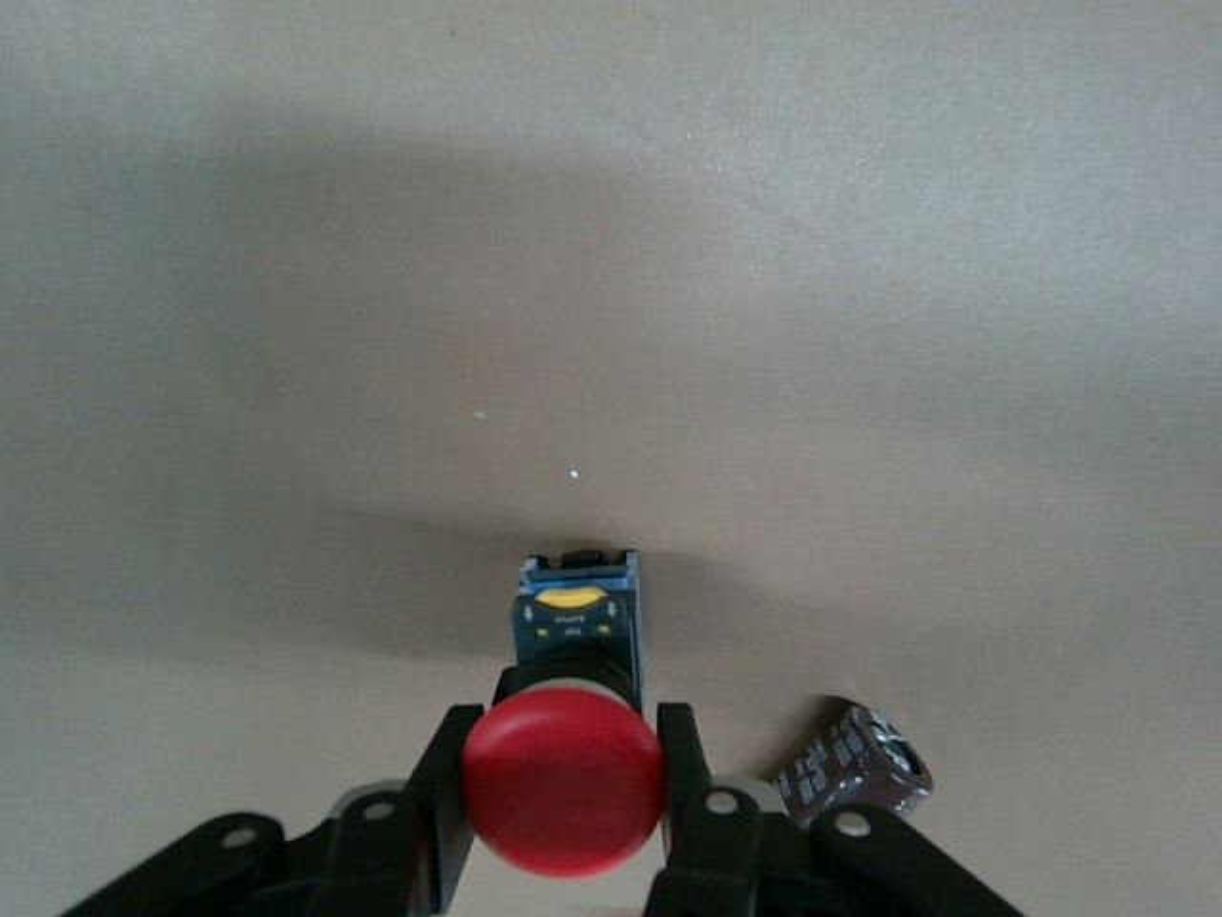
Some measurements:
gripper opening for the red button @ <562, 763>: 4 cm
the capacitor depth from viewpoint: 20 cm
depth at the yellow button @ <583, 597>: 16 cm
